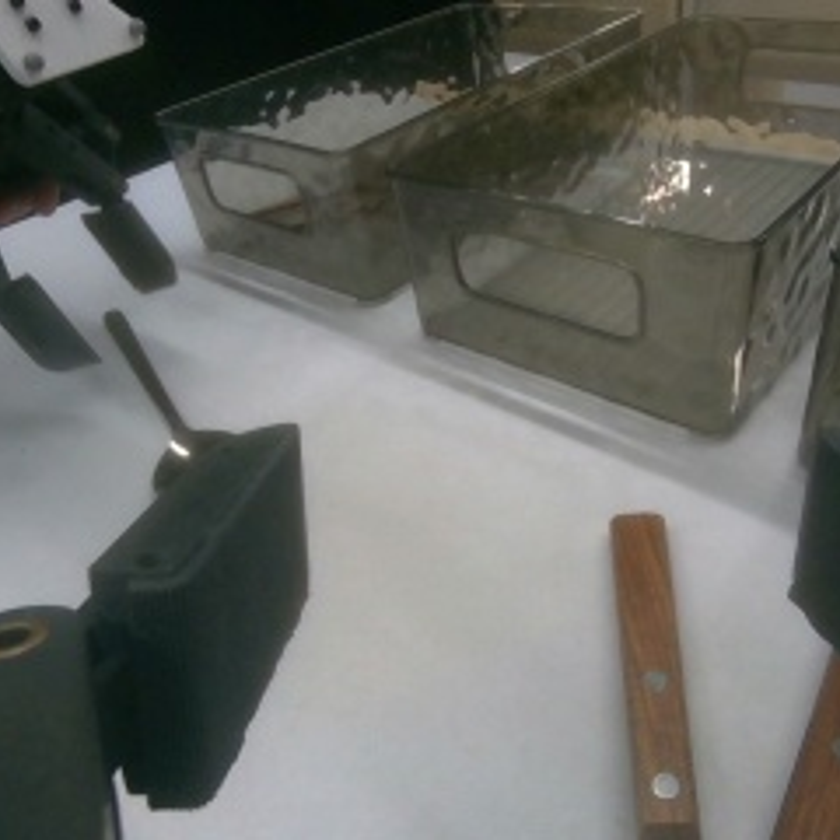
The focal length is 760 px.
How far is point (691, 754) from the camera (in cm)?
17.2
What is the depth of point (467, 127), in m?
0.333
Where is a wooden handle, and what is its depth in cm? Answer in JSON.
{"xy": [638, 540], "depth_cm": 22.5}
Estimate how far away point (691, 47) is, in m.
0.447
